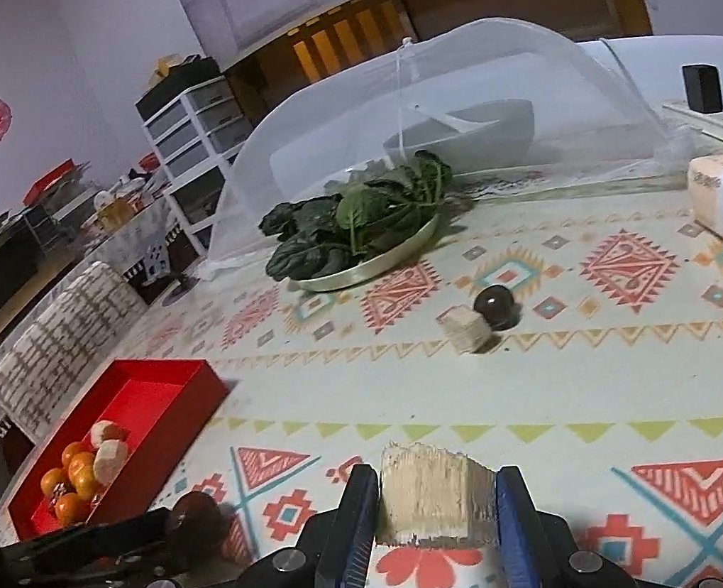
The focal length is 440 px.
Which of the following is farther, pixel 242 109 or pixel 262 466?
pixel 242 109

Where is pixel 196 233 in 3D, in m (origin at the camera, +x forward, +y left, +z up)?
(1.774, 0.712, 0.273)

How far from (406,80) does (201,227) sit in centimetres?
139.3

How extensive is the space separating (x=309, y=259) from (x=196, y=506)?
24.9 centimetres

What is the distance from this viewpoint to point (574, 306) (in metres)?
0.25

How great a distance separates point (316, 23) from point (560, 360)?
171.1 cm

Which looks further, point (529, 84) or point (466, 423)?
point (529, 84)

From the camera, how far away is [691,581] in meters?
0.10

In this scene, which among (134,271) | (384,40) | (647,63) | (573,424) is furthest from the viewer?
(134,271)

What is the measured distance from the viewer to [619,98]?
1.099 ft

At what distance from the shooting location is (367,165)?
2.030ft

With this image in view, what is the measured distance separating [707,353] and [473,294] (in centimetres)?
17.2

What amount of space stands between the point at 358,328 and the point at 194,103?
1.48 m

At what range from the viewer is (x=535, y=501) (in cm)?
16.0

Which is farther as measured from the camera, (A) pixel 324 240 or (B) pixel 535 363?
(A) pixel 324 240

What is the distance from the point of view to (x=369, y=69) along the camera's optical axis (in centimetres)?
55.1

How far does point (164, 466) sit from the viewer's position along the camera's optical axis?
292 mm

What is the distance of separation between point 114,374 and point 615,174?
1.937ft

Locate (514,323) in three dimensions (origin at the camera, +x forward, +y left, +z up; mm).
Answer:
(265, -97, -18)

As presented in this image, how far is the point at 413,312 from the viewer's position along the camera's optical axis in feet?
1.07

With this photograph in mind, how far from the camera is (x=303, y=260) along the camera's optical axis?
0.41m

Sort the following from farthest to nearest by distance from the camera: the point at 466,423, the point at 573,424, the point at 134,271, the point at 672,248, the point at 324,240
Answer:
the point at 134,271 > the point at 324,240 > the point at 672,248 > the point at 466,423 > the point at 573,424

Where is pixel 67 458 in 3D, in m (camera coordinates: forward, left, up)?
(0.350, 0.312, -0.148)
